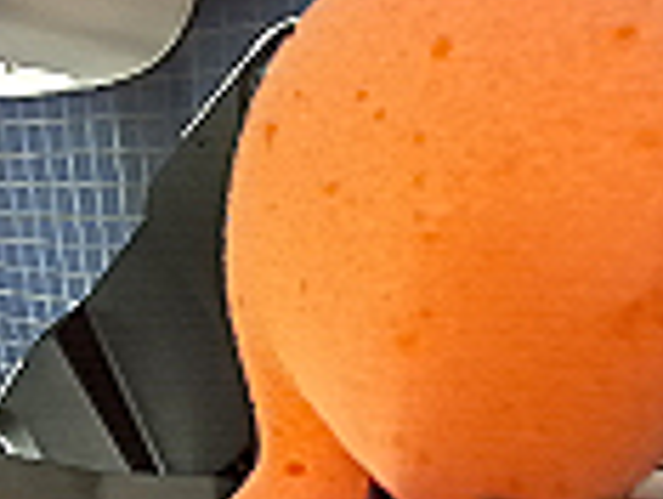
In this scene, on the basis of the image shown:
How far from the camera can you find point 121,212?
80.3 cm

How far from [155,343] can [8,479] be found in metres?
0.204

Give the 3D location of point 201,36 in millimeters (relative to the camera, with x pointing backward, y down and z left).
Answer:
(-672, -286, 175)

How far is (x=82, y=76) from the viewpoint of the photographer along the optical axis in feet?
2.311

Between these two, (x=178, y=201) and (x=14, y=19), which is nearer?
(x=178, y=201)

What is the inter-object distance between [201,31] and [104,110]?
219 millimetres

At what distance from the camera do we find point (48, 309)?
0.930 m

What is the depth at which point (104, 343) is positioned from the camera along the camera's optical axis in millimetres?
514

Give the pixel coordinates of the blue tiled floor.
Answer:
[59, 201]

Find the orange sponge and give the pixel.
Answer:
[512,258]

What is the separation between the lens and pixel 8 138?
884mm

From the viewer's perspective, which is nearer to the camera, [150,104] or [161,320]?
[161,320]

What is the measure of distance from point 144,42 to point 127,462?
0.523m

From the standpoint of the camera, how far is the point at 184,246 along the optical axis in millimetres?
431

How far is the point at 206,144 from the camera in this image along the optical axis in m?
0.389

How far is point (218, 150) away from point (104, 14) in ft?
1.200

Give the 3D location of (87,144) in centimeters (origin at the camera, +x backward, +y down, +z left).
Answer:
(-80.4, -16.9, 39.3)

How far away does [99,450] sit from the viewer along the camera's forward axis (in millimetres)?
498
